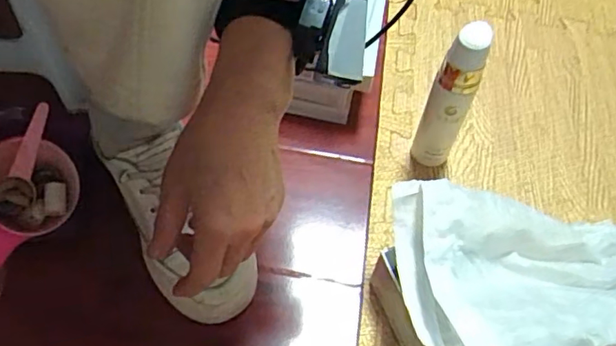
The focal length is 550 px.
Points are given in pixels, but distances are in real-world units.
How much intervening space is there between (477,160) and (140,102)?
383mm

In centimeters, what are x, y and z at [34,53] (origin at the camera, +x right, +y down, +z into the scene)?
(-27.4, -12.0, 56.0)

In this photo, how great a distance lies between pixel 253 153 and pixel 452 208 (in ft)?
0.592

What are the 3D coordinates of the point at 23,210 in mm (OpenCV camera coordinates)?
(-252, 34, 493)

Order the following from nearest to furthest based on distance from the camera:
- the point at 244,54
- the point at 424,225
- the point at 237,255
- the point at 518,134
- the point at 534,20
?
the point at 244,54, the point at 237,255, the point at 424,225, the point at 518,134, the point at 534,20

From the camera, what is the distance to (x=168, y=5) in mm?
303

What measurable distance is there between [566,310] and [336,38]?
0.255 metres

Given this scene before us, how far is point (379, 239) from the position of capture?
0.541 metres

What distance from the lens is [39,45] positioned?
55.2 cm

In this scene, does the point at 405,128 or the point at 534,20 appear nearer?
the point at 405,128

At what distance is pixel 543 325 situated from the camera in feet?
1.256

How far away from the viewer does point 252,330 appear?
492mm

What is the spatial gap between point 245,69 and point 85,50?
0.395ft

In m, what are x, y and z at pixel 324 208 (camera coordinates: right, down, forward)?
(0.018, 0.039, 0.594)

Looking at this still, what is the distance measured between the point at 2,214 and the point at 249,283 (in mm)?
222

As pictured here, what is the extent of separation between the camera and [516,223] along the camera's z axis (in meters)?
0.443

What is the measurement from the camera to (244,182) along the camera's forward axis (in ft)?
1.149

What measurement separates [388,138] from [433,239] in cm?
19.8

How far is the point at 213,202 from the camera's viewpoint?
1.127 ft

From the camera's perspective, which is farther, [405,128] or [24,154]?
[405,128]

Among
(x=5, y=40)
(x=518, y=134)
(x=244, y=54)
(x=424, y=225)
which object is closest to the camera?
(x=244, y=54)
